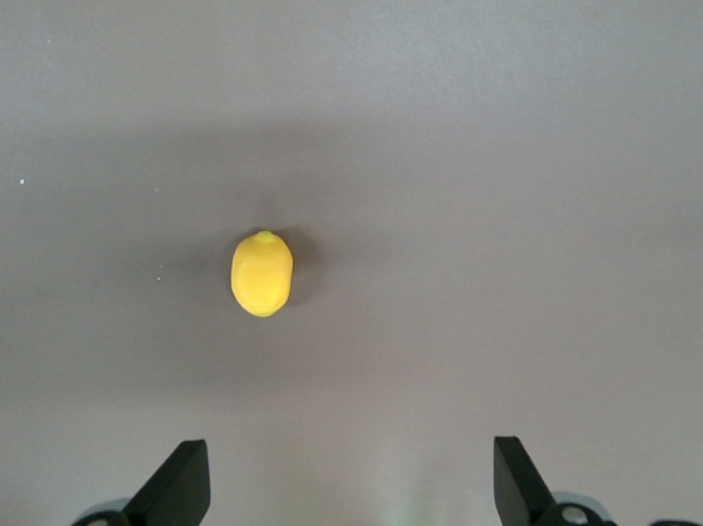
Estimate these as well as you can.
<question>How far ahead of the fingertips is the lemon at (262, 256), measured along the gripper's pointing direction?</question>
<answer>About 30.6 centimeters</answer>
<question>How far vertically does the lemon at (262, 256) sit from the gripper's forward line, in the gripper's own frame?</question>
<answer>3.8 centimeters up</answer>
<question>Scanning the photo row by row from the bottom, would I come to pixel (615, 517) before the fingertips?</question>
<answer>Yes</answer>
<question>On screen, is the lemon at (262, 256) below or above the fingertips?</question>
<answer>Above</answer>
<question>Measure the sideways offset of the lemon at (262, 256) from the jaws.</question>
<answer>10.2 centimeters to the left</answer>
